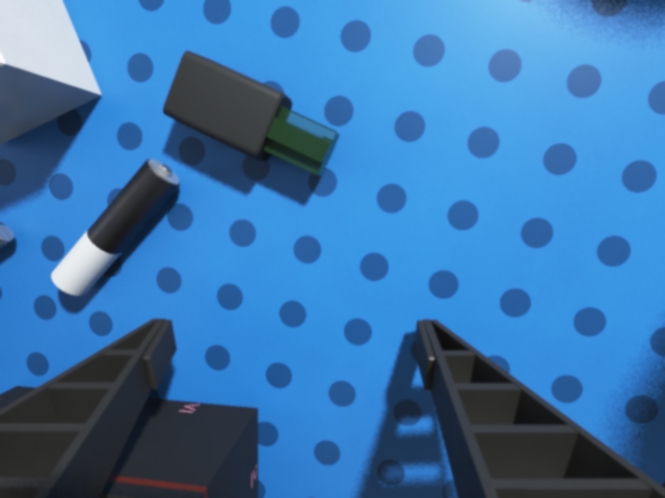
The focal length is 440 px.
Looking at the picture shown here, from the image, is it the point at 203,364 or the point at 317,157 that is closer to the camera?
the point at 317,157

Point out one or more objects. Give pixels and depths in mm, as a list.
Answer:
- battery (115, 227): 118 mm
- plug (245, 114): 107 mm

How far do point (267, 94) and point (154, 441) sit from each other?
0.090m

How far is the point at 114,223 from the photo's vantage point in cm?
11.7

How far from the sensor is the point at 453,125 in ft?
0.367

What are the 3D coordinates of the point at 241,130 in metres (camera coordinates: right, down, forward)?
(-0.022, -0.029, 0.108)

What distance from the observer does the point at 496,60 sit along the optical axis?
0.108 metres

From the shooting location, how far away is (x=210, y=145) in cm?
12.2

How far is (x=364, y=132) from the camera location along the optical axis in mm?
115

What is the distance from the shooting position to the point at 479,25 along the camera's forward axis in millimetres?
108

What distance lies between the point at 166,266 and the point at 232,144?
1.69 inches

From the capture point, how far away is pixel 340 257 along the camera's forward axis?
0.120m

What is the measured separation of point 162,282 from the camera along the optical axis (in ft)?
0.423

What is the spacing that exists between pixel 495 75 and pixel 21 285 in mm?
148

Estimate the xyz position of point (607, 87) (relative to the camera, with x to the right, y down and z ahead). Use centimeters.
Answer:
(6.6, -3.9, 10.6)

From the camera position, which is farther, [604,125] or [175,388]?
[175,388]

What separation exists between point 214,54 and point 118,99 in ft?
0.100
